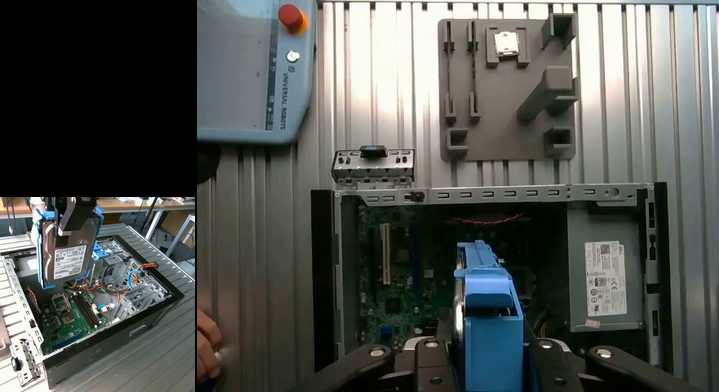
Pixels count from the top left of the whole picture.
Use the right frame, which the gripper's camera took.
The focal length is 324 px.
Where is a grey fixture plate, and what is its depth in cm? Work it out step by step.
Pixel: (507, 82)
Edge pixels: (506, 18), (511, 160)
Span in the image = √((511 - 506)² + (160 - 18)²) = 142 px
Actual span ≈ 21.7 cm
Depth = focal length · actual span / span in the image = 324 · 21.7 / 142 = 49.5 cm
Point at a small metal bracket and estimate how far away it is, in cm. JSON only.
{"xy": [373, 163], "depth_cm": 35.5}
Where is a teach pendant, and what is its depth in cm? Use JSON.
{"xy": [246, 66], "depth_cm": 45.3}
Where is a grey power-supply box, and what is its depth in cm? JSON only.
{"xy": [605, 270], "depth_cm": 33.8}
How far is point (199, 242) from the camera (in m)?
0.472
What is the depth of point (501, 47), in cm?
48.0
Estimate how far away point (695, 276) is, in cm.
50.8
